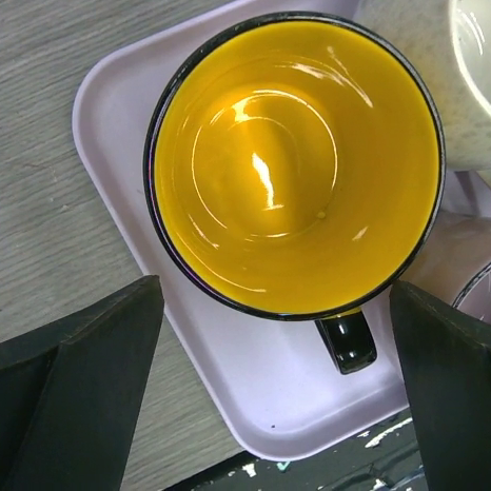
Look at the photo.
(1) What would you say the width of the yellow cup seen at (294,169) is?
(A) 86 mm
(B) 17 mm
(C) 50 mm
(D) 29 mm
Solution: A
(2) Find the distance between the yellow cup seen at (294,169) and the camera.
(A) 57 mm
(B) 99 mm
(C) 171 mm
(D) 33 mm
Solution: C
